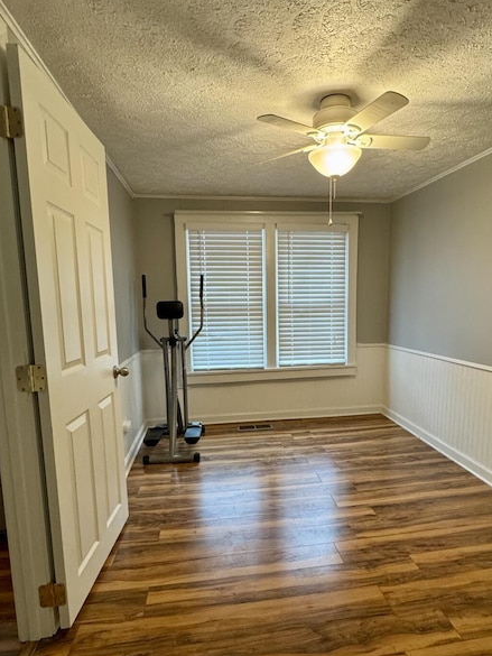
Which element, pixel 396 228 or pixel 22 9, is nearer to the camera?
pixel 22 9

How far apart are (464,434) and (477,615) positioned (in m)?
1.66

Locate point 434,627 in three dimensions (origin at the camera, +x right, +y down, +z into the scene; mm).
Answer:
(791, 1257, 1443)

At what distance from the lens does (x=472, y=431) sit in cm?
282

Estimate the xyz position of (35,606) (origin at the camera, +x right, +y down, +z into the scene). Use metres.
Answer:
(-0.84, 1.12, 1.48)

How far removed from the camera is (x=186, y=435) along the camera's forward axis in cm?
355

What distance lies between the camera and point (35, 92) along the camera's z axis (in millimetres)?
1474

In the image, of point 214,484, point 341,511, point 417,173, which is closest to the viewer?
point 341,511

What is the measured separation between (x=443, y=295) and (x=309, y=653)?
286cm

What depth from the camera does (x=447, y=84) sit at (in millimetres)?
1964

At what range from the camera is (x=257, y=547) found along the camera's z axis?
2003mm

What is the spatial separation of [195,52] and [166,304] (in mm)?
1889

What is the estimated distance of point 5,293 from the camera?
1.39 meters

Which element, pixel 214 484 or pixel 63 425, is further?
pixel 214 484

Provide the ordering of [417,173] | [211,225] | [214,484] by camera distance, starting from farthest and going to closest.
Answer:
1. [211,225]
2. [417,173]
3. [214,484]

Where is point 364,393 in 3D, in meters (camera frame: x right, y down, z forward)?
(1.41, 0.78, 4.31)

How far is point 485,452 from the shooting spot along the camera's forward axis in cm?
267

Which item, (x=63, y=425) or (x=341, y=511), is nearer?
(x=63, y=425)

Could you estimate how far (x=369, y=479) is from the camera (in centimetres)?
273

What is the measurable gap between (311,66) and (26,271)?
1.54 m

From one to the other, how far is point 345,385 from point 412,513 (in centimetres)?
207

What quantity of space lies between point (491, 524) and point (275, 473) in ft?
4.81

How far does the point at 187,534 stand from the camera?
216 cm
